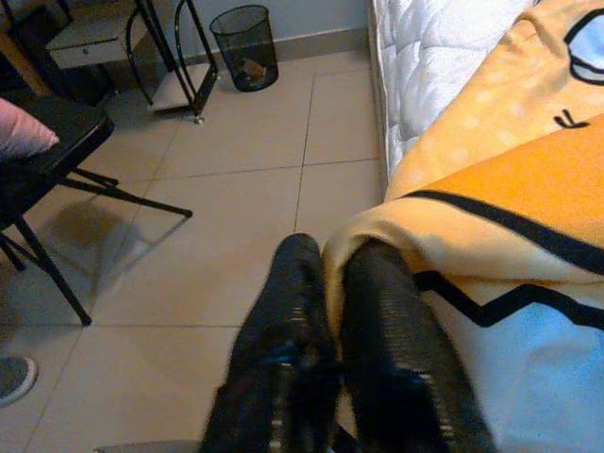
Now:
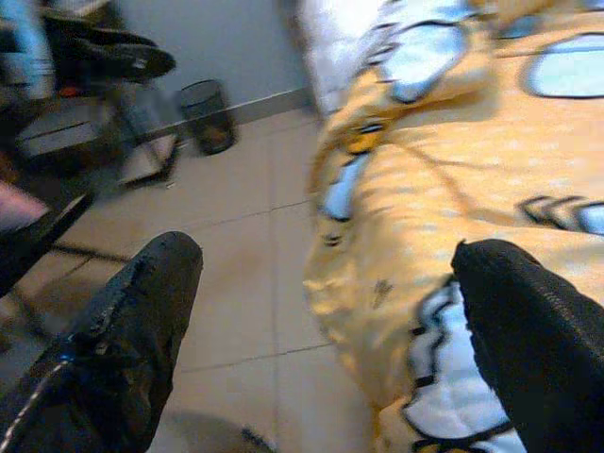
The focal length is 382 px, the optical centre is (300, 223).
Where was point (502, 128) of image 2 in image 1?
out of view
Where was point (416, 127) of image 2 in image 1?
hidden
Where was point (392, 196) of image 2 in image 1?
hidden
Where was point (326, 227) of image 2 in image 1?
hidden
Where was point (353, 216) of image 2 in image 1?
hidden
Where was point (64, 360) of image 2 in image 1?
on the gripper
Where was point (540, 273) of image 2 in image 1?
on the gripper
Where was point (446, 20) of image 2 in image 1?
out of view
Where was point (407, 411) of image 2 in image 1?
out of view
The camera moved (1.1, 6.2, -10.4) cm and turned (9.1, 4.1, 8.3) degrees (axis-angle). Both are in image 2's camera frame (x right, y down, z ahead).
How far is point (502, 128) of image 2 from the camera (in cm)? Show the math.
Same point in image 1: out of view, so can't triangulate
Depth by eye ≈ 33.8 cm
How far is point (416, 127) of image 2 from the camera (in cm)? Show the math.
Same point in image 1: hidden, so can't triangulate
Depth by eye ≈ 38.6 cm
